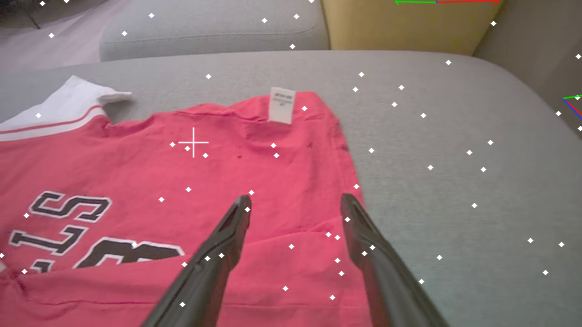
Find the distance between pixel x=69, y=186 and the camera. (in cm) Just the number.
19.7
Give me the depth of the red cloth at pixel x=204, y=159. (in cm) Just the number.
21.5
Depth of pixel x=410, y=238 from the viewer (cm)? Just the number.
18.8
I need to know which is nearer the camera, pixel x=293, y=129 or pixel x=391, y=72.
pixel x=293, y=129
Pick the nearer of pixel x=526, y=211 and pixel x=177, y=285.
pixel x=177, y=285
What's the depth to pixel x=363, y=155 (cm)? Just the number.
23.4
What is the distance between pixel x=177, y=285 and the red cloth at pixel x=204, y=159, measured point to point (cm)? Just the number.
16.6
